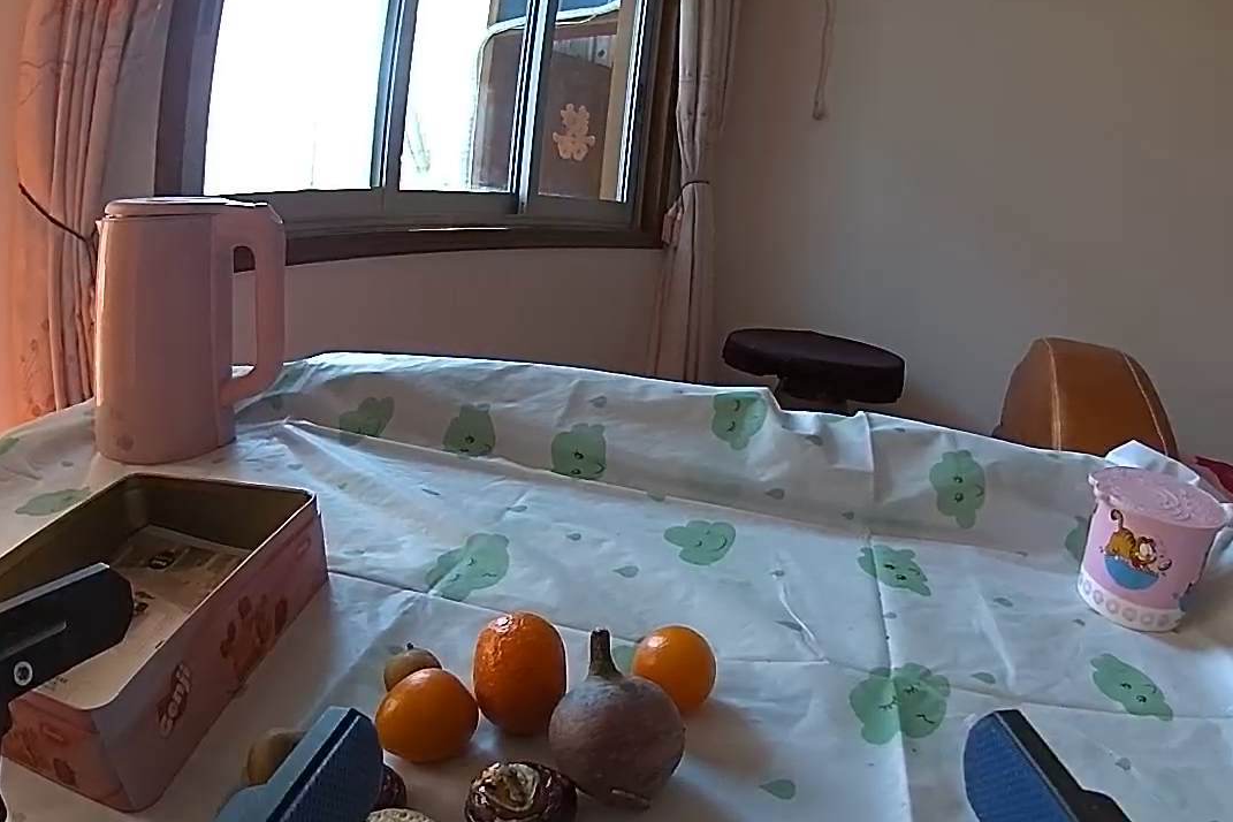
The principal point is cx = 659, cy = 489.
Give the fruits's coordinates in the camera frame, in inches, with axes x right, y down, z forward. (-2.0, 2.8, 10.1)
